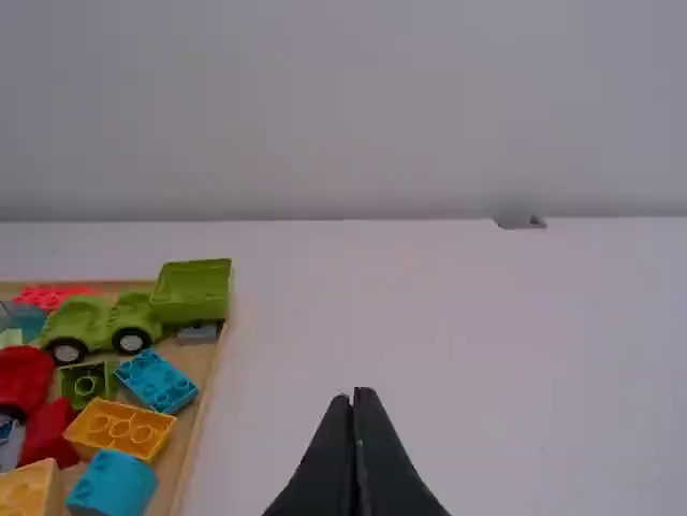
Is 220 millimetres more than the distance from the fingertips to the small green brick at (82, 382)? Write 1 for yes and 0 for no.
0
